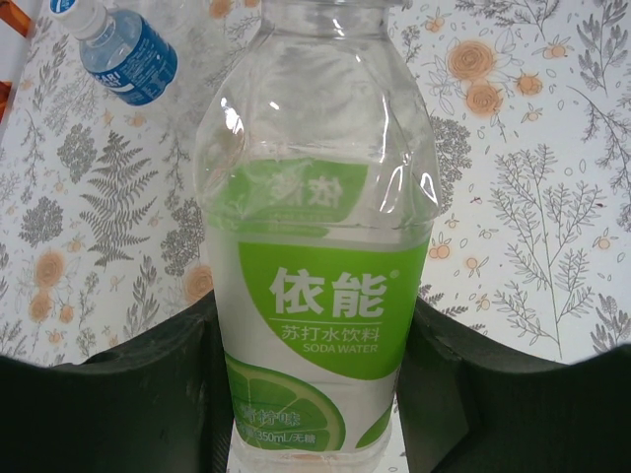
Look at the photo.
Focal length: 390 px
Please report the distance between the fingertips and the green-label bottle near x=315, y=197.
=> Something like 7.1 centimetres.
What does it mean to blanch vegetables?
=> It means boiling them briefly and then cooling them quickly in ice water.
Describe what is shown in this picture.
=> A black gripper holds a clear plastic bottle of soda water with a green and white label above a surface covered in a flower and leaf pattern, with a smaller blue bottle lying at the upper left.
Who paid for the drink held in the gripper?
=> I can't tell from the photo who paid for it.
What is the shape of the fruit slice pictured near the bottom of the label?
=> It is rounded, like part of a circular citrus slice.
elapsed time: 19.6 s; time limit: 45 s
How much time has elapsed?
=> The elapsed time is 19.6 s.
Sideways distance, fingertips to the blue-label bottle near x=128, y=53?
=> Around 14.8 centimetres left.
